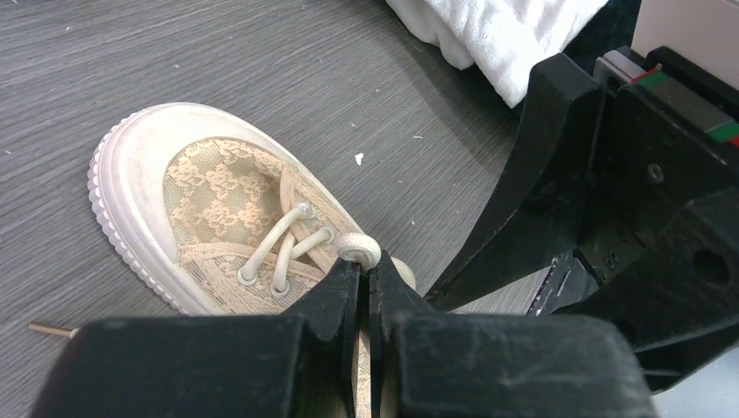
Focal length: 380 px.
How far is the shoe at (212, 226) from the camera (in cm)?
18.0
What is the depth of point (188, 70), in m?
0.231
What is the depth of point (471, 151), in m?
0.344
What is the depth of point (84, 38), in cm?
20.6
